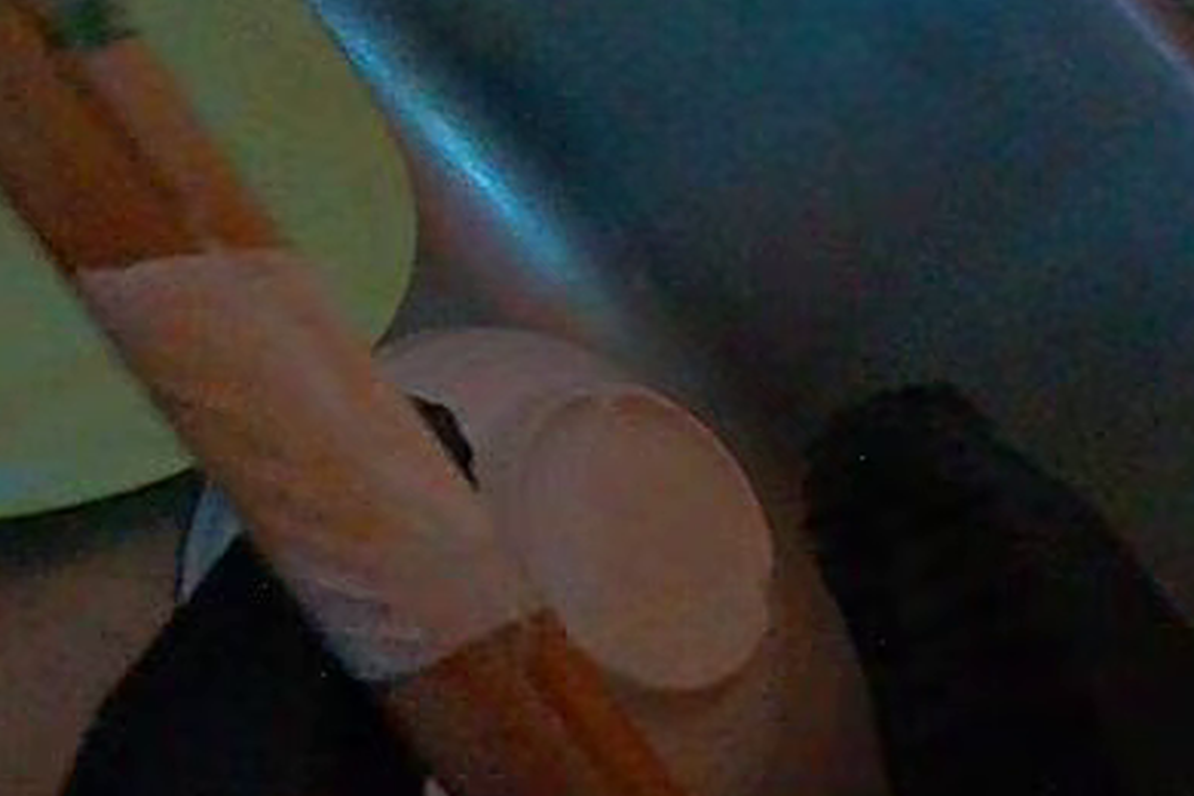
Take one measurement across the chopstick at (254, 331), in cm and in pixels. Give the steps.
Real span ≈ 1.0 cm
Edges: (158, 403), (316, 287)
Apparent span = √((316 − 158)² + (403 − 287)²) = 196 px
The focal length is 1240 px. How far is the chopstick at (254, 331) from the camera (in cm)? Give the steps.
Depth = focal length × real span / apparent span = 1240 × 1.0 / 196 = 6.3 cm
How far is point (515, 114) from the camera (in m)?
0.323
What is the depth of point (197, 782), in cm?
6.6
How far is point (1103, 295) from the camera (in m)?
0.269
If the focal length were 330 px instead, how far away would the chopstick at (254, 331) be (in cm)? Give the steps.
Depth = focal length × real span / apparent span = 330 × 1.0 / 196 = 1.7 cm
